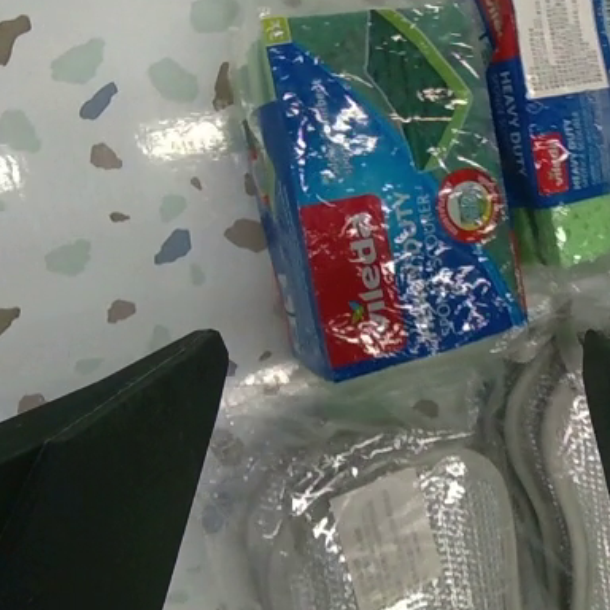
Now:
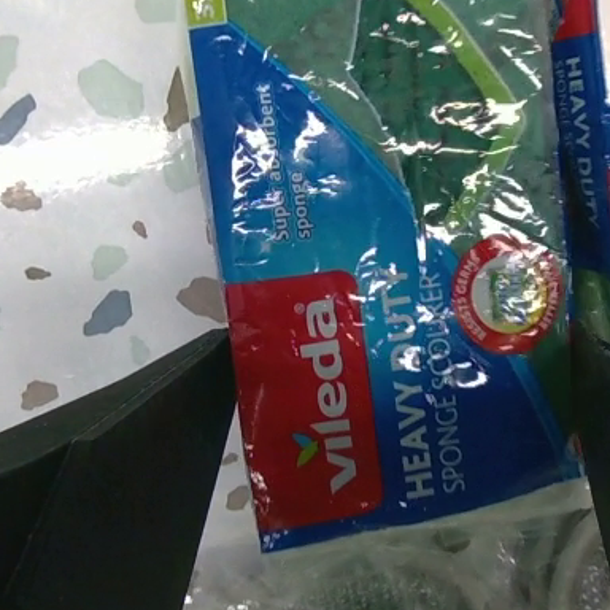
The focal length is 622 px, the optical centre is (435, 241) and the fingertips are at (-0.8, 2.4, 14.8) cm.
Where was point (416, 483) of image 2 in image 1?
[425, 330]
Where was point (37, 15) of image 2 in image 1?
[118, 23]
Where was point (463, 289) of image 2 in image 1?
[442, 204]
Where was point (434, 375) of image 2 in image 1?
[429, 258]
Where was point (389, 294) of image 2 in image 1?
[400, 208]
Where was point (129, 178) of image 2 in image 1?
[188, 145]
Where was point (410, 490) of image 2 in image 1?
[422, 334]
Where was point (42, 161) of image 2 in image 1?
[122, 132]
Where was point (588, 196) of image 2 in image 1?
[518, 156]
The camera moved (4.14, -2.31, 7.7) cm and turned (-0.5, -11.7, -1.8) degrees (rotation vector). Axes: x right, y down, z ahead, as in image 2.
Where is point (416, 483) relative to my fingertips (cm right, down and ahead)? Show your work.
In image 1: (425, 330)
Lens distortion: small
With the camera's turn undone = (425, 330) rotated by (0.5, 11.7, 1.8) degrees = (551, 328)
Disparity in y = 328 - 483 = -155 px
Pixels from centre = 328 - 241 = 87 px
Depth = (focal length * move down - pixels from centre * move ahead) / disparity = (622 * (-2.31) - 87 * 7.7) / (-155) = (-1436.82 - 669.9) / (-155) = -2106.72 / (-155) = 13.6 cm
Right of the camera = (x - centre x) * depth / focal length = (416 - 435) * 13.6 / 622 = -0.4 cm
Down from the camera = (y - centre y) * depth / focal length = (483 - 241) * 13.6 / 622 = 5.3 cm
From the fingertips = (right, down, depth) - fingertips = (-0.4, 5.3, 13.6) - (-0.8, 2.4, 14.8) = (0.4, 2.9, -1.2) cm
Between the fingers? maybe
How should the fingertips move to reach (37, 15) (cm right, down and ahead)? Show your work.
In image 1: (118, 23)
Lens distortion: small
With the camera's turn undone = (118, 23) rotated by (0.5, 11.7, 1.8) degrees = (270, 26)
Disparity in x = 270 - 37 = 233 px
Pixels from centre = 270 - 435 = -165 px
Depth = (focal length * move right - pixels from centre * move ahead) / disparity = (622 * 4.14 - (-165) * 7.7) / 233 = (2575.08 - (-1270.5)) / 233 = 3845.58 / 233 = 16.5 cm
Right of the camera ~ -10.7 cm
Down from the camera ~ -6.1 cm
From the fingertips = (right, down, depth) - fingertips = (-10.7, -6.1, 16.5) - (-0.8, 2.4, 14.8) = (-9.9, -8.5, 1.7) cm
Between the fingers? no
